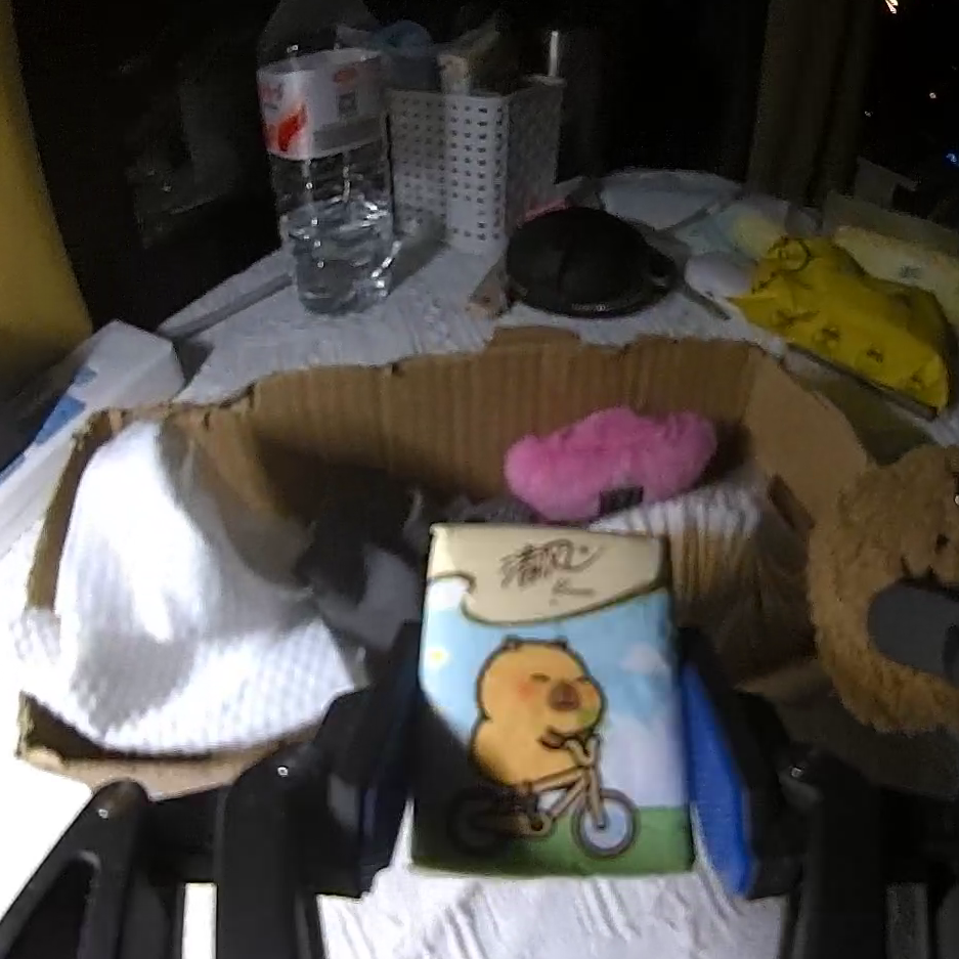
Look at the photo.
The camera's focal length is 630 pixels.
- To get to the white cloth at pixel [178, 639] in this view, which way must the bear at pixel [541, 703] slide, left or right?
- left
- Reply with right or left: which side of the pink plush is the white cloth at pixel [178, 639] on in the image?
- left
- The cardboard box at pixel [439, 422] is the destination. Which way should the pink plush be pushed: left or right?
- left
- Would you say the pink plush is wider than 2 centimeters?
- yes
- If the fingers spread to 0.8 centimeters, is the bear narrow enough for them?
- no
